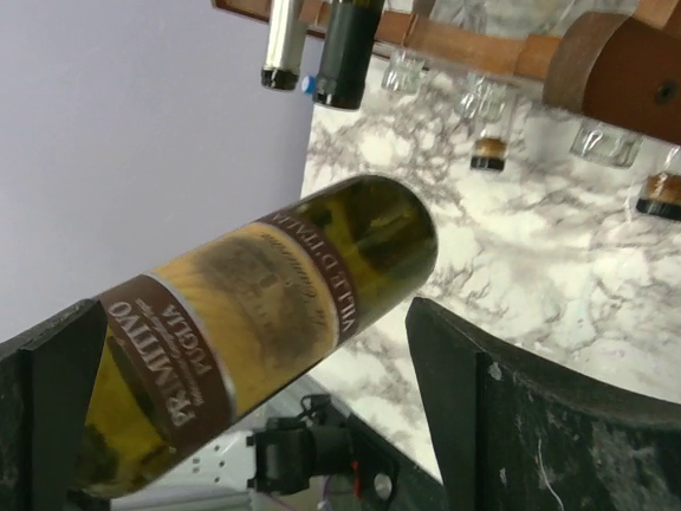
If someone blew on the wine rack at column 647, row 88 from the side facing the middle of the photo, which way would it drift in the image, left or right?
right
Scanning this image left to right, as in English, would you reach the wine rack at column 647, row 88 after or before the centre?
after
